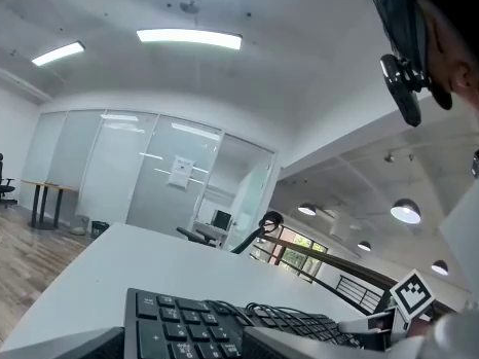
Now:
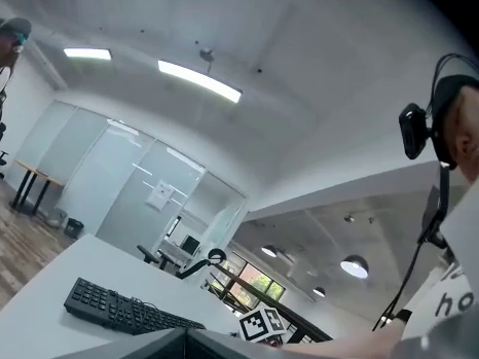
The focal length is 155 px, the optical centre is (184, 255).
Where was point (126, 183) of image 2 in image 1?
[141, 170]
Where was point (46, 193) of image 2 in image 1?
[62, 204]
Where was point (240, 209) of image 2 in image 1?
[271, 167]
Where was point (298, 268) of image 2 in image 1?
[340, 224]
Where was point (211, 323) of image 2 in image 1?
[319, 306]
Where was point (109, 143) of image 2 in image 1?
[110, 138]
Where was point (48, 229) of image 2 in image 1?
[74, 238]
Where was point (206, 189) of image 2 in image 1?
[225, 158]
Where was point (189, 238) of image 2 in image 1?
[219, 212]
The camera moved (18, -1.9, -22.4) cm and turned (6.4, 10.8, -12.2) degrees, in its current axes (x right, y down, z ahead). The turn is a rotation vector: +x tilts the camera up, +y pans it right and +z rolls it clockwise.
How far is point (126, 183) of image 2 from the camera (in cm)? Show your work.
In image 1: (141, 170)
Lens distortion: too large to triangulate
Estimated depth ≈ 260.5 cm
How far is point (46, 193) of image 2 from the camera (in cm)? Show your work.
In image 1: (62, 204)
Lens distortion: too large to triangulate
Estimated depth ≈ 243.3 cm
